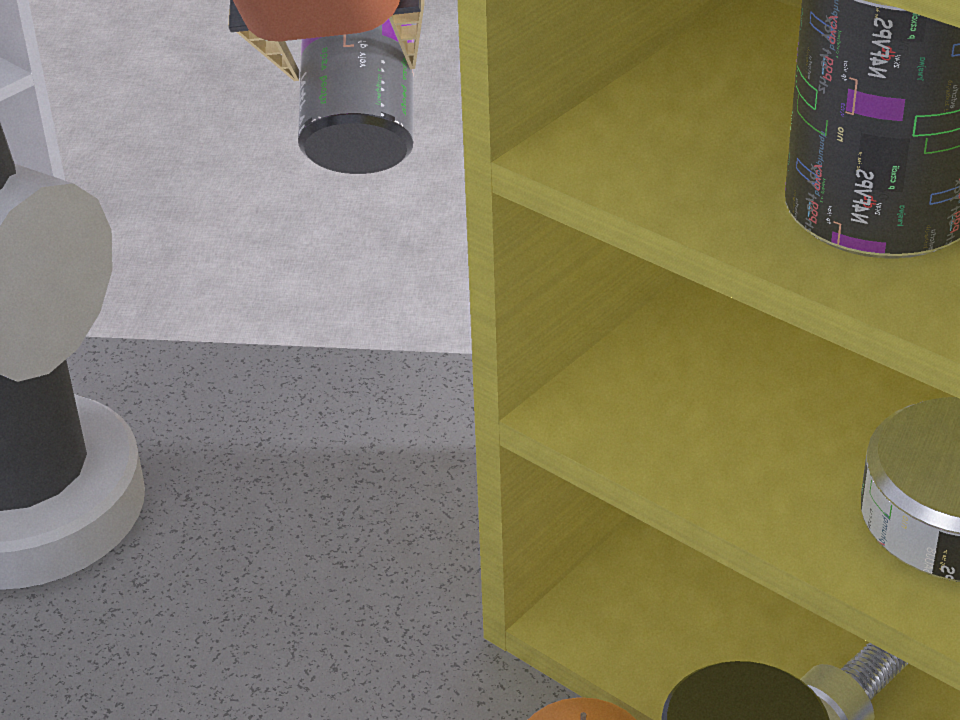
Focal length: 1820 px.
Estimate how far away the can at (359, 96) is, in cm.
116.5
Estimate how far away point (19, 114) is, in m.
2.15
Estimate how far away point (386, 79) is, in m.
1.15
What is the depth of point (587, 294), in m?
0.85
